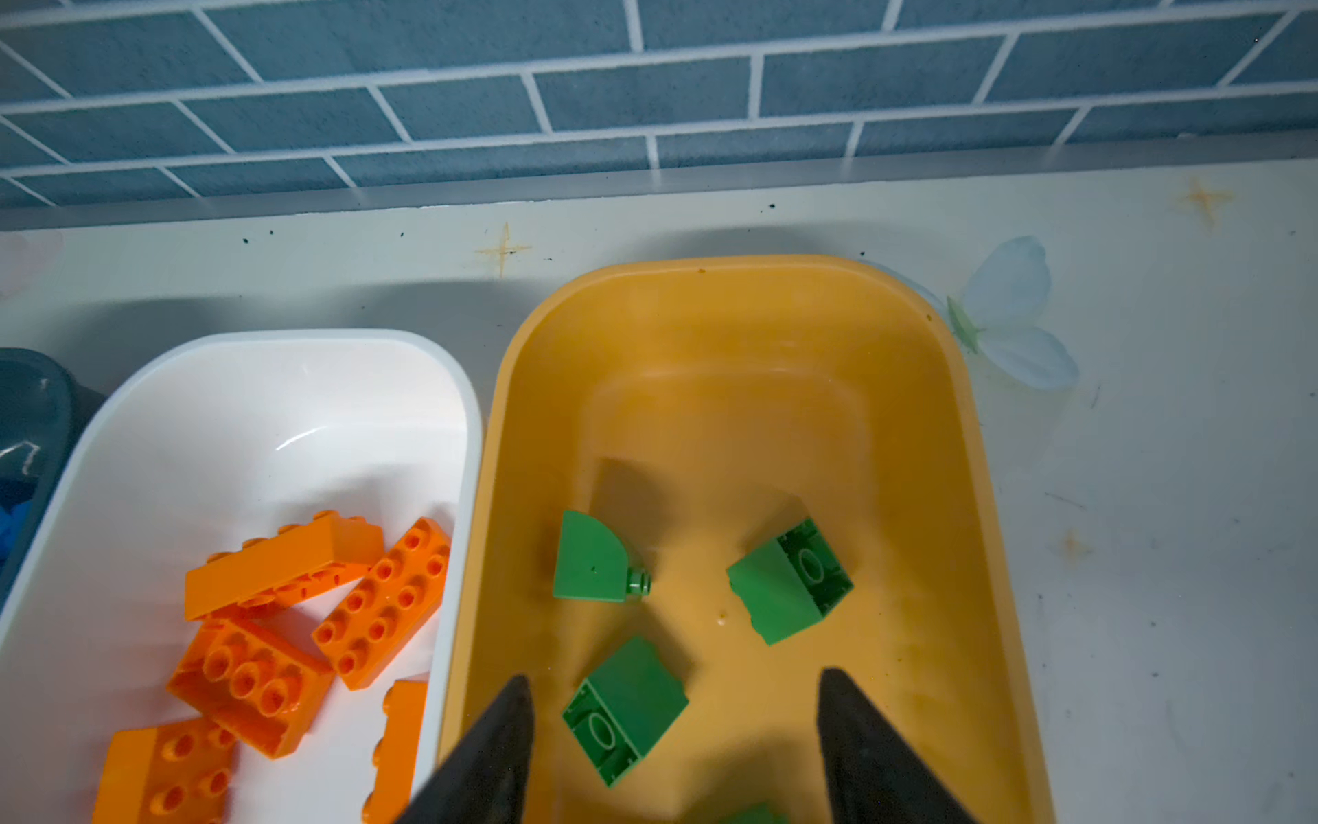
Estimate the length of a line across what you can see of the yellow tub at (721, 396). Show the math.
Physical size ≈ 16.3 cm
Edges: (471, 540), (1000, 540)
Size in the image = 1000 − 471 = 529 px
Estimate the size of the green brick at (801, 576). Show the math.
Physical size ≈ 4.2 cm
Edges: (746, 608), (835, 557)
Size in the image = √((835 − 746)² + (608 − 557)²) = 103 px
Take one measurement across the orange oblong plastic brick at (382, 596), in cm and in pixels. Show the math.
Physical size ≈ 3.3 cm
Edges: (363, 579), (417, 628)
Size in the image = √((417 − 363)² + (628 − 579)²) = 73 px
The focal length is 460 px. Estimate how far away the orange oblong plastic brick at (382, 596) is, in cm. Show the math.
Distance from the camera = focal length × physical size / size in the image = 460 × 3.3 / 73 = 20.8 cm
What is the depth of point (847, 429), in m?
0.215
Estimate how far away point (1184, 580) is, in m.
0.190
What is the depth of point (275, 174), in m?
0.319
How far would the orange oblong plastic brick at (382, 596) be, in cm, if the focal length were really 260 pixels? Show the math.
Distance from the camera = focal length × physical size / size in the image = 260 × 3.3 / 73 = 11.8 cm
